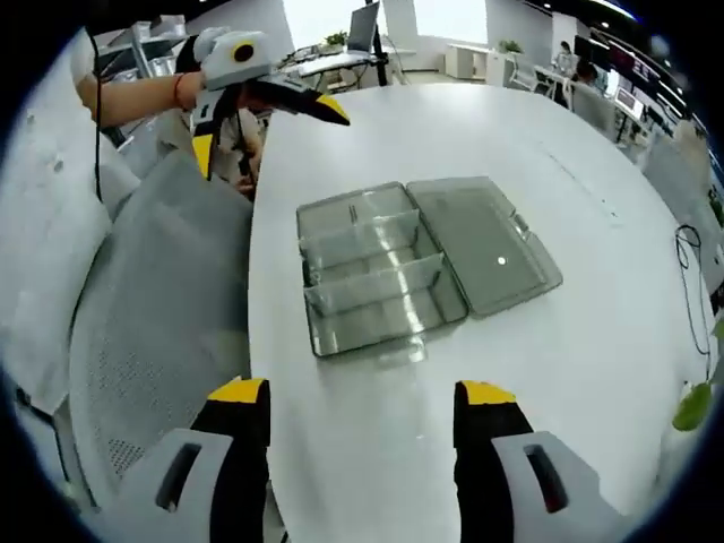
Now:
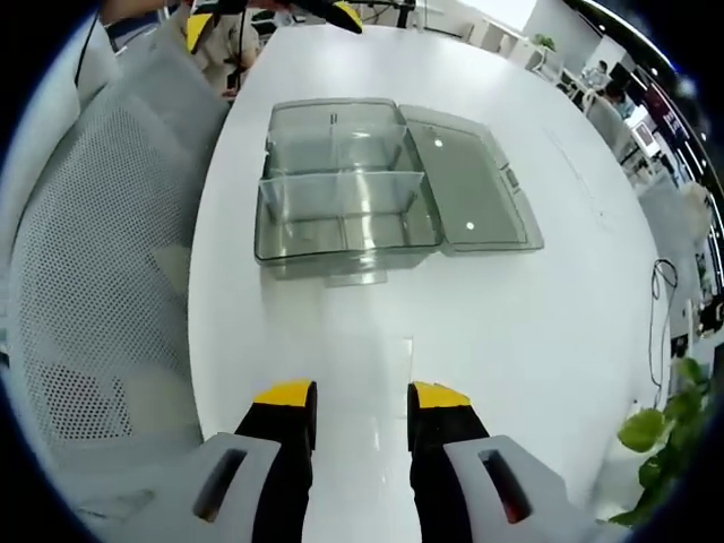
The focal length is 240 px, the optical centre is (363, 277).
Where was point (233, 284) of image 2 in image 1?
[294, 374]
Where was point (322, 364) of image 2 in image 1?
[383, 432]
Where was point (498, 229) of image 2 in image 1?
[518, 280]
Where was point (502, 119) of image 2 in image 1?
[501, 158]
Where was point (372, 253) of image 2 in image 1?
[413, 336]
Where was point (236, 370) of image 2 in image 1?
[306, 446]
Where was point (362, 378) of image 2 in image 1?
[419, 438]
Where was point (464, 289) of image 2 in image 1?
[497, 342]
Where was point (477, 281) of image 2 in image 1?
[509, 331]
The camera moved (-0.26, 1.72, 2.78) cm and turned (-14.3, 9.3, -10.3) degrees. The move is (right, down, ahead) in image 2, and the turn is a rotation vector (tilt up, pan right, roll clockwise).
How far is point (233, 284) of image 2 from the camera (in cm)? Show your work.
Match in image 1: (294, 374)
Lens distortion: too large to triangulate
Depth by eye ≈ 16.6 cm
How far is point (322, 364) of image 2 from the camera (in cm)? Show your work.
Match in image 1: (383, 432)
Lens distortion: too large to triangulate
Depth by eye ≈ 15.7 cm
